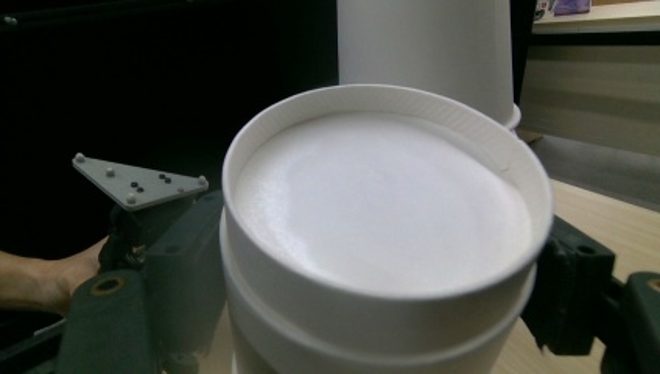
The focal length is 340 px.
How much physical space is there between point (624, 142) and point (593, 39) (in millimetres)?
556

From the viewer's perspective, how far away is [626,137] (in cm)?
132.0

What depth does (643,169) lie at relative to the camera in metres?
1.33

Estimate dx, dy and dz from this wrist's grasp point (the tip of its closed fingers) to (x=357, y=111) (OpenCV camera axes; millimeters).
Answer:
(0, -30, -7)

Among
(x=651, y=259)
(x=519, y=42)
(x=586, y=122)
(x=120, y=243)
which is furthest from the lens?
(x=586, y=122)

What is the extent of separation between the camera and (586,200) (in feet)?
1.46

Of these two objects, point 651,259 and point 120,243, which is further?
point 651,259

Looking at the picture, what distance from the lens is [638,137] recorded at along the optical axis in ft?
4.22

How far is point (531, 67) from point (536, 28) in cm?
16.4

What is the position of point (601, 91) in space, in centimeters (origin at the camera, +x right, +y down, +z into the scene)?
(108.8, -38.1, 134.2)

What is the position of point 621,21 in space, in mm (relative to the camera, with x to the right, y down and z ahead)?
(1054, -596, 1214)

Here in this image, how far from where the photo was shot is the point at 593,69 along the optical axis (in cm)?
134.1

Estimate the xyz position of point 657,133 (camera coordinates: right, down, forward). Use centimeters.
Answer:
(120.6, -19.6, 123.7)

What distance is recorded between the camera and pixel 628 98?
128.0 centimetres

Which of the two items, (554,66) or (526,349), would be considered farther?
(554,66)

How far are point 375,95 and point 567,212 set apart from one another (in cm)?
43.7

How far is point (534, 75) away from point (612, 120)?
0.37 m

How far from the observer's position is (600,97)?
1.35 m

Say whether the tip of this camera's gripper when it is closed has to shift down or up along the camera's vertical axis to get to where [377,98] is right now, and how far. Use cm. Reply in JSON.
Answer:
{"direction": "up", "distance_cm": 3.4}

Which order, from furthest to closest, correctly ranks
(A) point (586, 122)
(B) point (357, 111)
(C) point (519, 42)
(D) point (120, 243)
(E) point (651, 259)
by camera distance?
(A) point (586, 122) > (C) point (519, 42) > (E) point (651, 259) > (D) point (120, 243) > (B) point (357, 111)

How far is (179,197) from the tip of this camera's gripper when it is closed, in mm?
182

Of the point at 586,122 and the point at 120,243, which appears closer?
the point at 120,243

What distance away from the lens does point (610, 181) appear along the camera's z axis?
1452 millimetres

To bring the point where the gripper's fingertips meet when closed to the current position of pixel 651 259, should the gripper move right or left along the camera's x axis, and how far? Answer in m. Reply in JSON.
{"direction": "right", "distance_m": 0.319}

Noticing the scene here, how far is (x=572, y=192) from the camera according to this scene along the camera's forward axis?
1.519 ft

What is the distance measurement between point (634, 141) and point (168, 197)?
168.3cm

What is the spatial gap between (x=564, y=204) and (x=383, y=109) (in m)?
0.45
